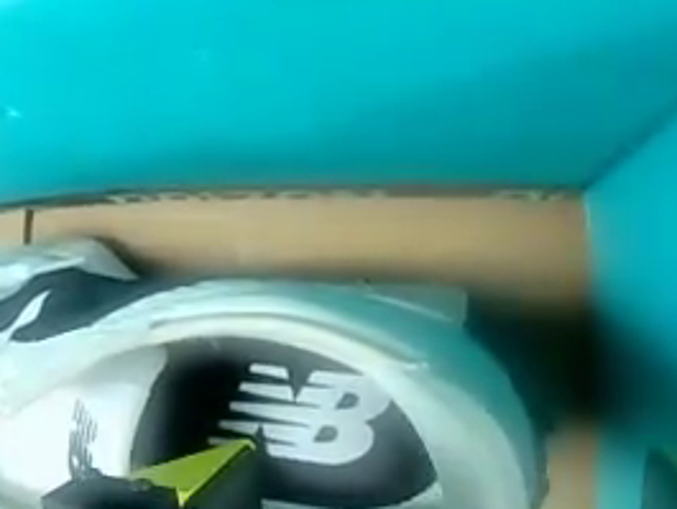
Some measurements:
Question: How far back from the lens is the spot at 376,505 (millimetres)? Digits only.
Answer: 150

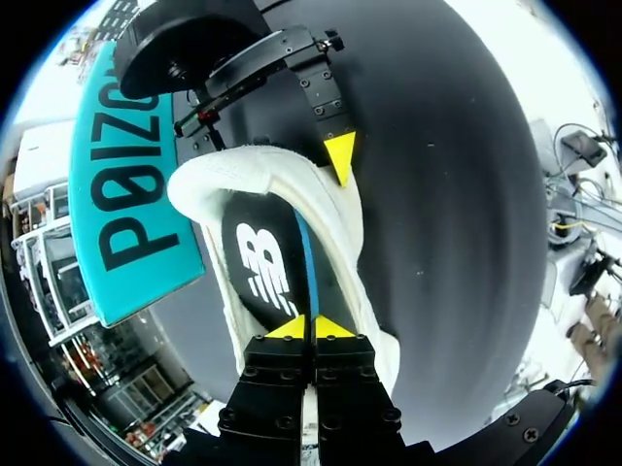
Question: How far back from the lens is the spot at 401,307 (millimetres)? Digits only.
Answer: 166

